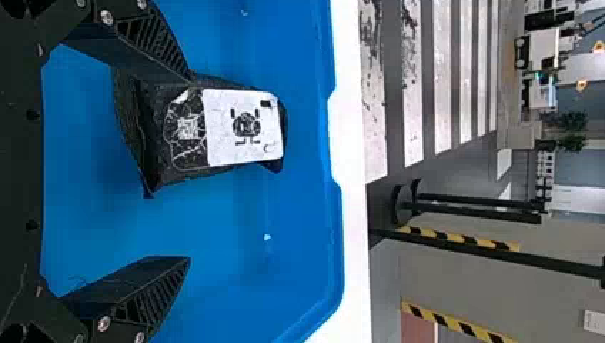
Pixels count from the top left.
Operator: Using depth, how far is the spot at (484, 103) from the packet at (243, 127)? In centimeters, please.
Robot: 536 centimeters
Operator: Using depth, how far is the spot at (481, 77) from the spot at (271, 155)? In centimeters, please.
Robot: 507 centimeters
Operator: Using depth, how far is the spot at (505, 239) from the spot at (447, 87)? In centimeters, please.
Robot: 177 centimeters
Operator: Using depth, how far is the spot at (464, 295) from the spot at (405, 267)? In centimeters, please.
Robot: 44 centimeters
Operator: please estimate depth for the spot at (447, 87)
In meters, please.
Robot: 3.22 meters
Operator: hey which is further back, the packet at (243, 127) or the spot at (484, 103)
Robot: the spot at (484, 103)
